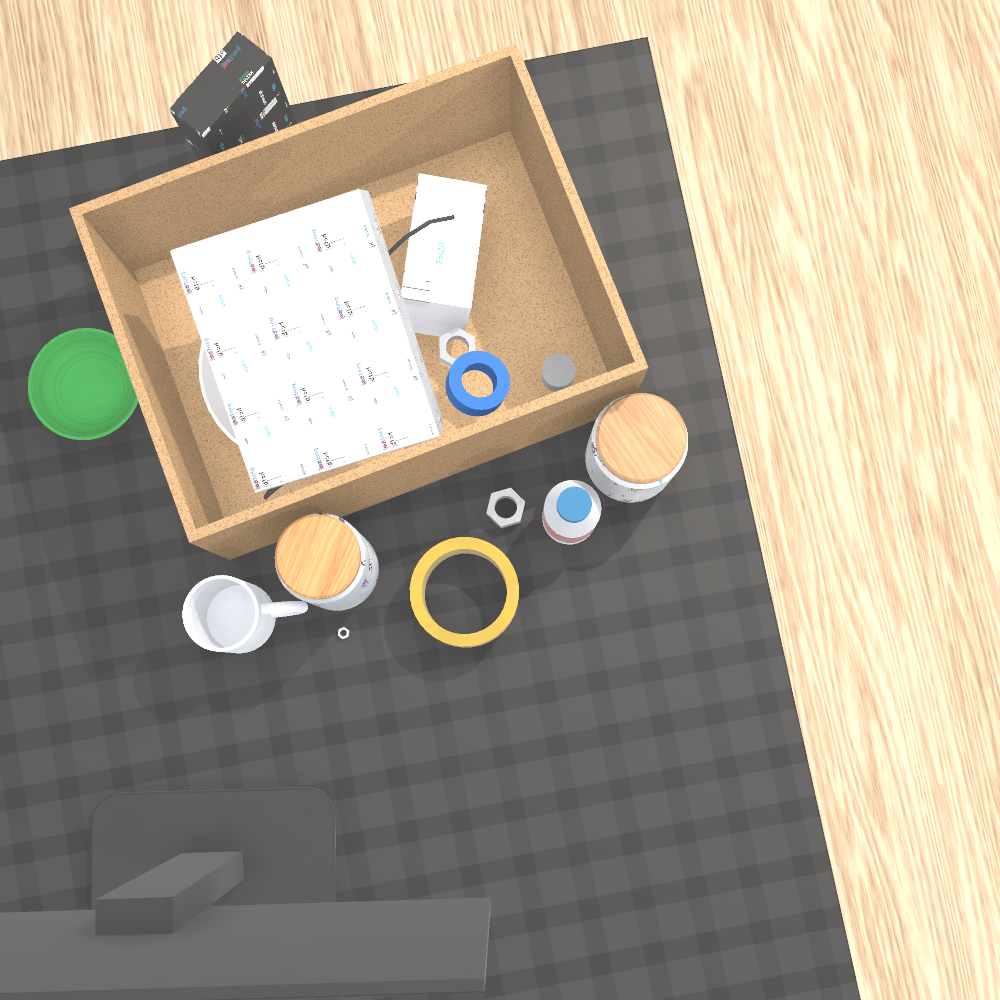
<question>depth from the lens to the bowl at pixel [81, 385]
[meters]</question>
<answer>1.34 metres</answer>
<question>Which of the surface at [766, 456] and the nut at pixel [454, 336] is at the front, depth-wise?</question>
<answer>the nut at pixel [454, 336]</answer>
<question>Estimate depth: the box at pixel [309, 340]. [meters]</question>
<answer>1.15 metres</answer>
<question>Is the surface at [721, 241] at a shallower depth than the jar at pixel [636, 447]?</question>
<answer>no</answer>
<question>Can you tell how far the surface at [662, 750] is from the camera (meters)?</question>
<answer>1.30 metres</answer>
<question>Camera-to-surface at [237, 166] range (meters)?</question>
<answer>1.21 metres</answer>
